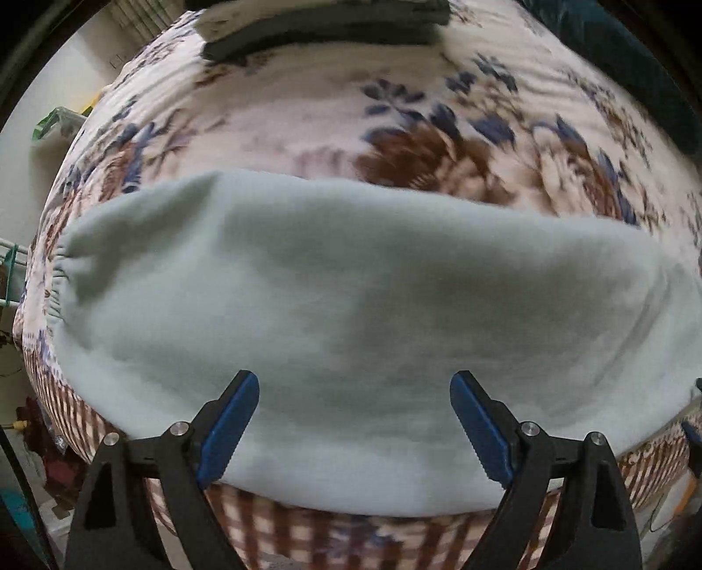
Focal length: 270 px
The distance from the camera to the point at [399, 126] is 211 mm.
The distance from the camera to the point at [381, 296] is 145 mm.
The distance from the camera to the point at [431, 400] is 145 mm.
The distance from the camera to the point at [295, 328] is 148 mm.
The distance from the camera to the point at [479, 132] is 205 mm.
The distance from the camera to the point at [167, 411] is 144 mm.
